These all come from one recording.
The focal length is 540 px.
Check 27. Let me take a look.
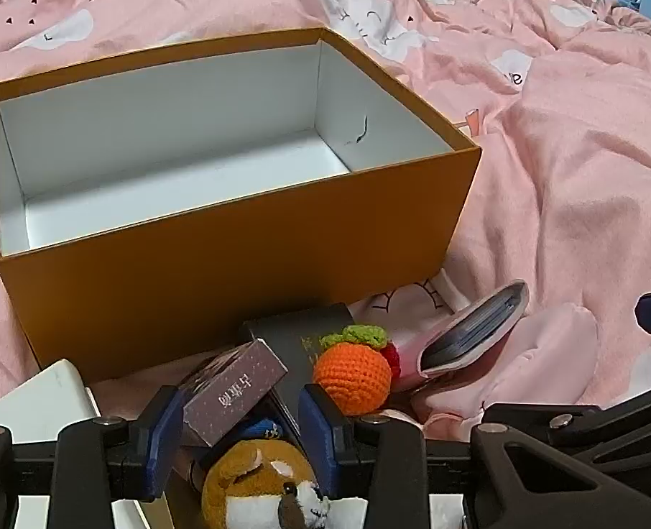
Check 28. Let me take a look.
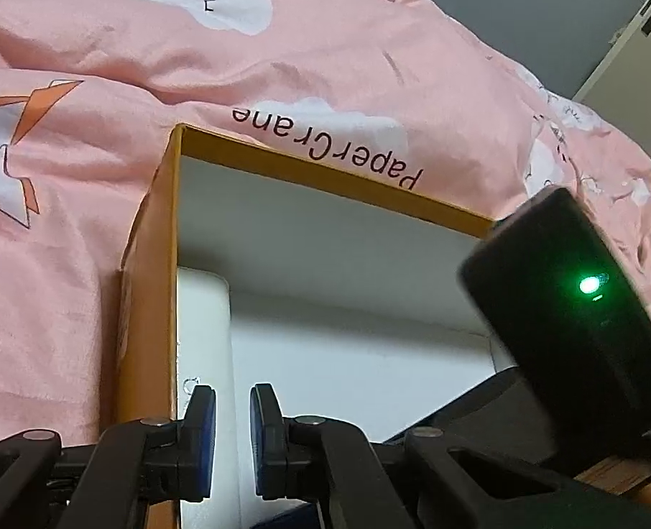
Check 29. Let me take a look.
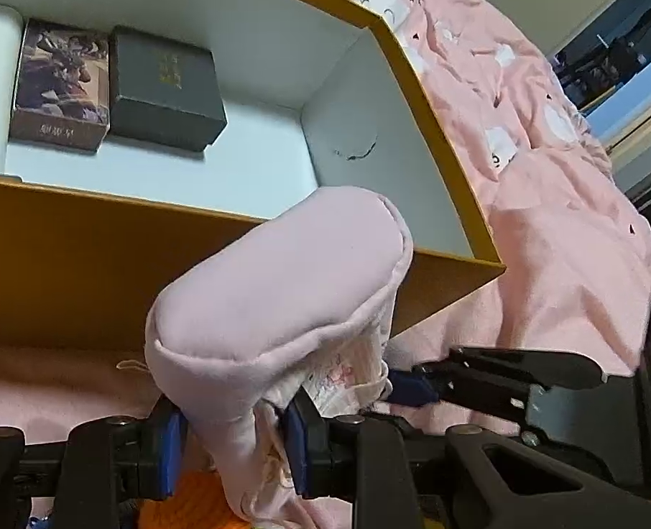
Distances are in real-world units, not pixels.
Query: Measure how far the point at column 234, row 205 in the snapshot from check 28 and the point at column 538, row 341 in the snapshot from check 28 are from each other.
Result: around 7.3 inches
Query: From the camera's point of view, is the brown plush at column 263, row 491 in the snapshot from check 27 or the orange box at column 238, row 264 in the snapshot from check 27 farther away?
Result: the orange box
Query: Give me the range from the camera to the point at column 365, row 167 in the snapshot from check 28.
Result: around 17.6 inches
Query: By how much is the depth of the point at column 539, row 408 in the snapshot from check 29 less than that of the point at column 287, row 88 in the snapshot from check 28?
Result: 8.3 inches
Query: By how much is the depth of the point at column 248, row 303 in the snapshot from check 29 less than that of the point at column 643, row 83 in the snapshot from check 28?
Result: 68.3 inches
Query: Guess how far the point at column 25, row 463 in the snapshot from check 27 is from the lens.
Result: around 3.3 inches
